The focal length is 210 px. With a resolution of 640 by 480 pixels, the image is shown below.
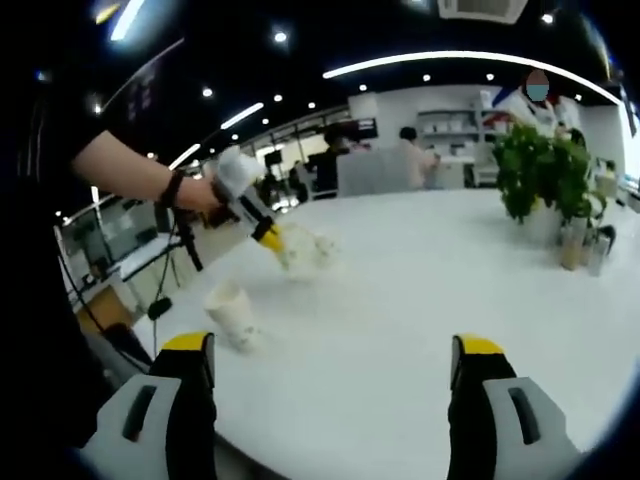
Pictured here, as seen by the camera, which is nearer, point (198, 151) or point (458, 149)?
point (458, 149)

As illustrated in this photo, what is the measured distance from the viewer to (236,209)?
1.094 feet

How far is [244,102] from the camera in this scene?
3.692m

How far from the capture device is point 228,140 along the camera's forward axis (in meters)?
5.215

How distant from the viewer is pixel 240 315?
0.286 meters

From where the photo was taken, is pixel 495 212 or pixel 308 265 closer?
pixel 308 265

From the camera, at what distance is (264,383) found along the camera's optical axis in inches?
9.71

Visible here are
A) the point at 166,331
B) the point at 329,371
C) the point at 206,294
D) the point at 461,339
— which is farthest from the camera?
the point at 206,294

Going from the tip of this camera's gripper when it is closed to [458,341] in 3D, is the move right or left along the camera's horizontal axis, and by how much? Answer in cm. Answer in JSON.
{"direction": "right", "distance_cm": 5.6}

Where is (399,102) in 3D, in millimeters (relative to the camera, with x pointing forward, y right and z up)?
(4030, 1631, 3344)

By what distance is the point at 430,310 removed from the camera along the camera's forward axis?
0.314 m

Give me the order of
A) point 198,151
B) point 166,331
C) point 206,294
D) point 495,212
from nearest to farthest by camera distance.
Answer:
point 166,331, point 206,294, point 495,212, point 198,151

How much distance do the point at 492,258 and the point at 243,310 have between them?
1.696 ft

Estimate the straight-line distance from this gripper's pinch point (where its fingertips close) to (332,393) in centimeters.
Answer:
16.3

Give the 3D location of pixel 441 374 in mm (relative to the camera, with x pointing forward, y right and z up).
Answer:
(203, 140, -165)

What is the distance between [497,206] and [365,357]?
0.787 metres

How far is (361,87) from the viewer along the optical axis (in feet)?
13.068

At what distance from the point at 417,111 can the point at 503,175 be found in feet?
15.863

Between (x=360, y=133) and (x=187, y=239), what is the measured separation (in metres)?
2.886

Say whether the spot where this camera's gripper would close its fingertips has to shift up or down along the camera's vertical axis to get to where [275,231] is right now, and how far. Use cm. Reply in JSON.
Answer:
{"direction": "up", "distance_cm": 7.8}

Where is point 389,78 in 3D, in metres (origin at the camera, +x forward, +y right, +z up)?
(3.789, 1.405, 3.941)

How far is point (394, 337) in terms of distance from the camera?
0.285 meters

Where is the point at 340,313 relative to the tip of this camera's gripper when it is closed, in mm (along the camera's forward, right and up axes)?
(236, 6, -69)

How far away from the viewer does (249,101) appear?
371.7 centimetres

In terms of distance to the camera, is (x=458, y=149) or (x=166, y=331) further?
(x=458, y=149)

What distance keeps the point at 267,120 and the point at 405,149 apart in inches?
219.92

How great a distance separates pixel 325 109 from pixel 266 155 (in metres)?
2.099
